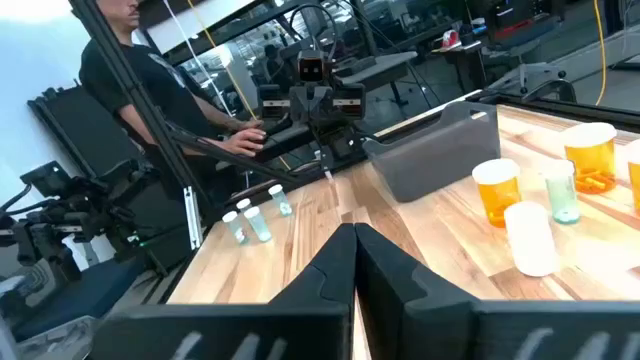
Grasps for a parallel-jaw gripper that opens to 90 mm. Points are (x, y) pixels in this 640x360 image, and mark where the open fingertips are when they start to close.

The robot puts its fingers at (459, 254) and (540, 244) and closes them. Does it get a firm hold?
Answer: No

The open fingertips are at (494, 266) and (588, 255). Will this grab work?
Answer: No

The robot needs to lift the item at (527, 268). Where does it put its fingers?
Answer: [[508, 256], [552, 221]]

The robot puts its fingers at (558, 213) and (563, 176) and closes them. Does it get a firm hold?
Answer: Yes

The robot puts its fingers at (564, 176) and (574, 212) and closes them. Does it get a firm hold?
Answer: Yes

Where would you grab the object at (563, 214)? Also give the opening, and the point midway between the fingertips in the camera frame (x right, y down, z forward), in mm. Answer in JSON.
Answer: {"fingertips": [[535, 196], [591, 191]], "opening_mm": 47, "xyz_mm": [234, 14, 321]}

